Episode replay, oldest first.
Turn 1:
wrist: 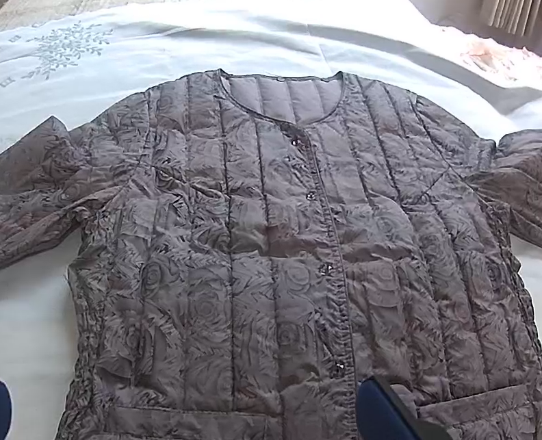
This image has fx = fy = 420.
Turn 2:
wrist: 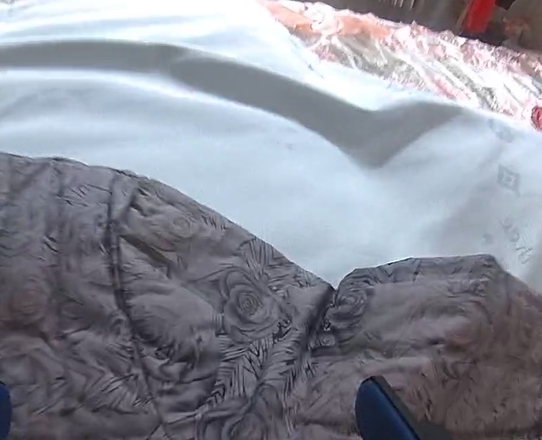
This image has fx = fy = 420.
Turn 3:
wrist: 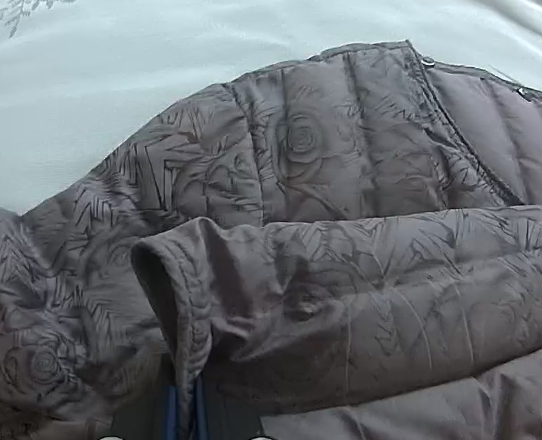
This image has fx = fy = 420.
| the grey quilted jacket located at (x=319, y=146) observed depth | 18.1 centimeters |
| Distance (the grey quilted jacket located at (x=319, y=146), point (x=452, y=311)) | 9.0 centimeters |
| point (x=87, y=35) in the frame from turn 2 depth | 32.7 centimeters |
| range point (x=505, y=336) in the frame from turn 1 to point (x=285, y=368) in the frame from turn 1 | 20.5 centimeters |
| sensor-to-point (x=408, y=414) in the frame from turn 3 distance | 11.0 centimeters |
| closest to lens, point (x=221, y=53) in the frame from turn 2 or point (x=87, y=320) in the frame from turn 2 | point (x=87, y=320) in the frame from turn 2 |
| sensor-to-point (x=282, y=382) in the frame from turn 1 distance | 28.7 centimeters |
